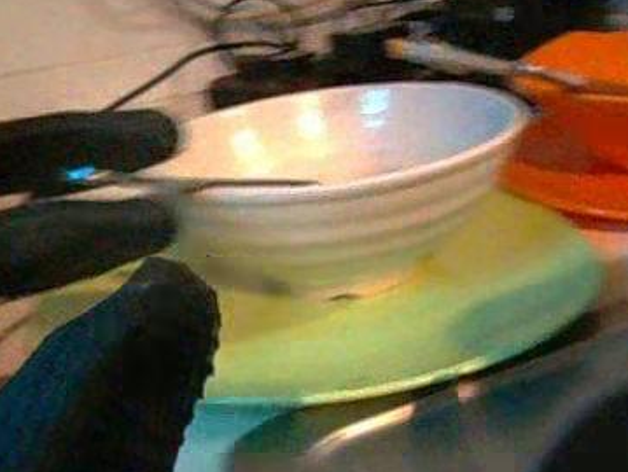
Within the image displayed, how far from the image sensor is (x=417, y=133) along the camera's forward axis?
13.38 inches

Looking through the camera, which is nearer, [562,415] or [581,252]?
[562,415]

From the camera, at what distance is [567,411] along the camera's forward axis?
21.7 cm

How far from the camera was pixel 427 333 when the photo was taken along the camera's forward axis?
10.05 inches

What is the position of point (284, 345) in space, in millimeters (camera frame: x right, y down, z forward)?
(-11, 41, 266)

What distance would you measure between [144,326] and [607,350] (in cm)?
20.0

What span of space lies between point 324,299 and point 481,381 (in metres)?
0.08

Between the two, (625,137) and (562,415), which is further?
(625,137)

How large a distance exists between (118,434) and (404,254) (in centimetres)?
19.6

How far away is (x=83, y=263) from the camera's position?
0.714 feet

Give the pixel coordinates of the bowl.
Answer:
[341, 179]

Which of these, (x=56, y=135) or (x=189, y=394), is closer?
(x=189, y=394)

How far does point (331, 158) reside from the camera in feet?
1.17

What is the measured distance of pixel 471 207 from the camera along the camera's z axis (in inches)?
10.27

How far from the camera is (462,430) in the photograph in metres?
0.21

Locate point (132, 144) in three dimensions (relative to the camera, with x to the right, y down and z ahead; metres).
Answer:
(-0.063, -0.032, 0.255)

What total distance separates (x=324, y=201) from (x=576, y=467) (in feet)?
0.38

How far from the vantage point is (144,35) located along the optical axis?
785 mm
